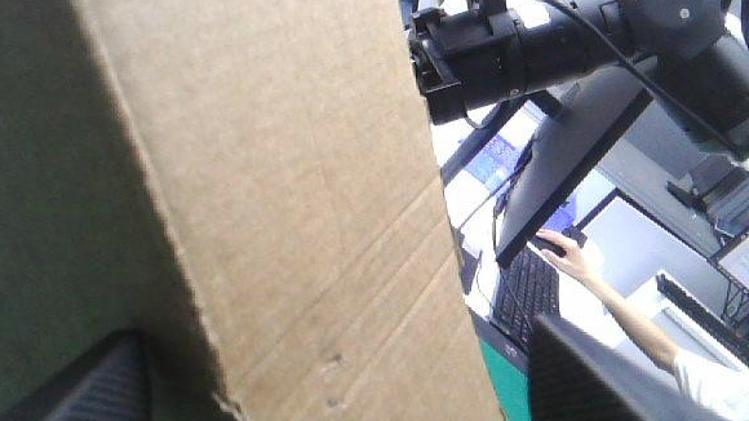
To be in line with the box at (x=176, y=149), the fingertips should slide 2.7cm left.
